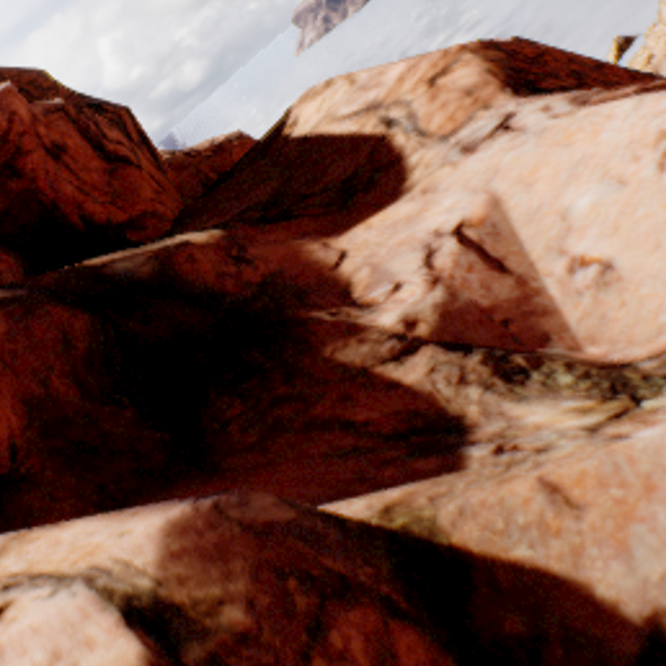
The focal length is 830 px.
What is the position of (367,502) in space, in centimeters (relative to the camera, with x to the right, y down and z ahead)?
(27, 163, 914)

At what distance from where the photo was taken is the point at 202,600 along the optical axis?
22.9 ft

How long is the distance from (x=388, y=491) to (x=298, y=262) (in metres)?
6.62

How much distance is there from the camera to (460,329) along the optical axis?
12.4 meters

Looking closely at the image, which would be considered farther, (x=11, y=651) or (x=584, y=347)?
(x=584, y=347)

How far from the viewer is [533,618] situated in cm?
787

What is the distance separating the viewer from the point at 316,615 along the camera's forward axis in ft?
23.3

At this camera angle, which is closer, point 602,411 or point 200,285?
point 602,411

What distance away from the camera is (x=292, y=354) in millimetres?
12314

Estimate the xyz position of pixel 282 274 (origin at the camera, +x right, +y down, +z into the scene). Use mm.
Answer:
(-936, -1088, 14710)

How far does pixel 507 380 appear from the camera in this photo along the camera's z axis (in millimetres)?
10990

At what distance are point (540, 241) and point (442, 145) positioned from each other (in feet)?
12.9

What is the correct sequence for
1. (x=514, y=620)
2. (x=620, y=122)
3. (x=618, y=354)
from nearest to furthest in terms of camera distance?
1. (x=514, y=620)
2. (x=618, y=354)
3. (x=620, y=122)

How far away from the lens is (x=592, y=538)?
26.7 ft

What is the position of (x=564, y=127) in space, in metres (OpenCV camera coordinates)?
(3.86, -3.62, 14.80)

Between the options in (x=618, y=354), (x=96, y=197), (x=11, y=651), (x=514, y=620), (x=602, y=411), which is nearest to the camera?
(x=11, y=651)

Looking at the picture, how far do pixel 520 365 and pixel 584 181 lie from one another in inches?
159

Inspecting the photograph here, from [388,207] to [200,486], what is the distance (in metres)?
7.28

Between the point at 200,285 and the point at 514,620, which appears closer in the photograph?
the point at 514,620

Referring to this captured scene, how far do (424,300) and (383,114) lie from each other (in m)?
7.18

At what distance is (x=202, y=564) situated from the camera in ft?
23.9

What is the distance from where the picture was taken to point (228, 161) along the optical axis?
31.8 metres

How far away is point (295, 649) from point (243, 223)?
10963 mm
